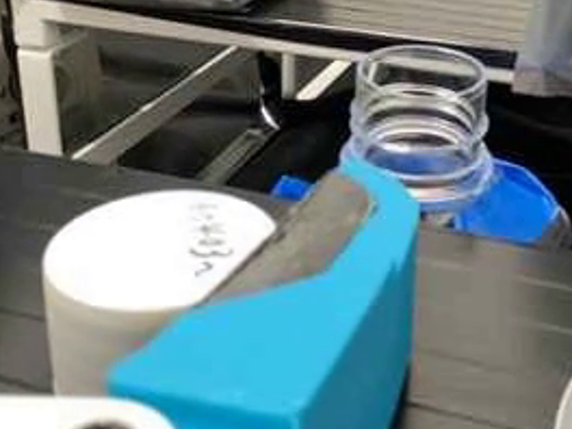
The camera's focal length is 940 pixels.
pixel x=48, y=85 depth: 0.409 m.
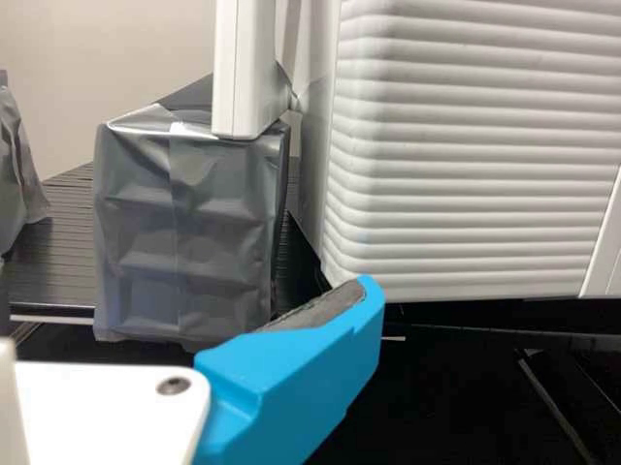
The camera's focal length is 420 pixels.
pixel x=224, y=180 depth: 0.198 m.
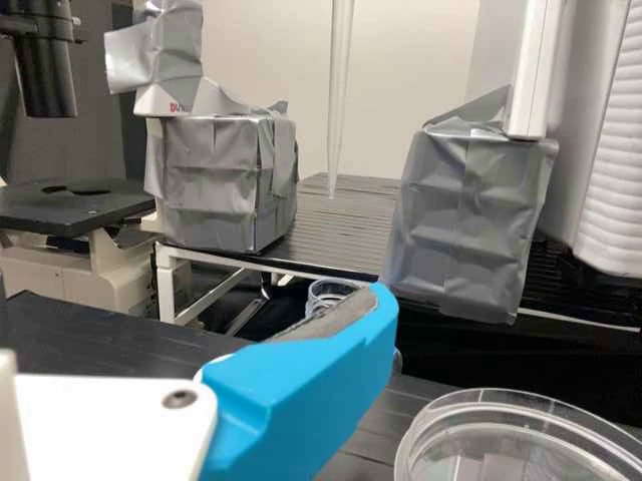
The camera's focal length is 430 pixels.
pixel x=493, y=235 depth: 0.286 m.
